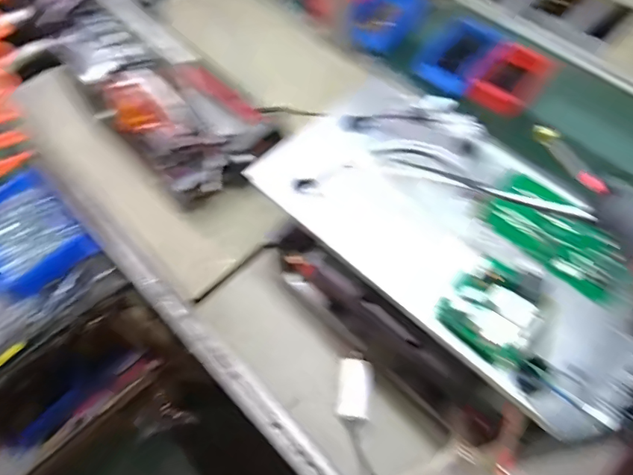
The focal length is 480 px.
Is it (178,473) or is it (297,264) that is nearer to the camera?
(297,264)

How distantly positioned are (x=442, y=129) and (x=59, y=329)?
0.669 meters

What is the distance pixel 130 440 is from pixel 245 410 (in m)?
0.794

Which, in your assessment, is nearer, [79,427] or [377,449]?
[377,449]

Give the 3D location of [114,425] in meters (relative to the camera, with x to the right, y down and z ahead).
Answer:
(-0.574, 0.534, 1.345)

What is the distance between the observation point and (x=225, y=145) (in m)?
0.835

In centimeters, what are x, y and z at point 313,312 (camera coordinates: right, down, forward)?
(-0.6, 13.9, 88.3)

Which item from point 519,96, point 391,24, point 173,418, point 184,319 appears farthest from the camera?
point 173,418

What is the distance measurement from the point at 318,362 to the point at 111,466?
33.38 inches

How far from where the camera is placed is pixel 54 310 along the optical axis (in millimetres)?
787

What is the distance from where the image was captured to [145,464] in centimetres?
133.8

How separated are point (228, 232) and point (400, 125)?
1.264 feet

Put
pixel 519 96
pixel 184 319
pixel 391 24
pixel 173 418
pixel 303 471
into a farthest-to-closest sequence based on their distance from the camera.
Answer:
pixel 173 418
pixel 391 24
pixel 519 96
pixel 184 319
pixel 303 471

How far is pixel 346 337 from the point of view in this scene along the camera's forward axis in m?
0.867

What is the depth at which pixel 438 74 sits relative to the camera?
993 millimetres

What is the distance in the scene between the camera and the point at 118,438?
4.403ft

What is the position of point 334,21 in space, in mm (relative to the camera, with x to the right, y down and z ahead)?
(42, -501, 1104)

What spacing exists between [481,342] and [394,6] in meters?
0.860

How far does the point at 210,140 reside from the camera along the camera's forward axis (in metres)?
0.855

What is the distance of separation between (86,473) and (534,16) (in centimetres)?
167.3

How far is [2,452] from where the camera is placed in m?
1.019

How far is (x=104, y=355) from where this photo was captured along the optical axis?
108.1 centimetres

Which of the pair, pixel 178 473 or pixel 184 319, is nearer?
pixel 184 319
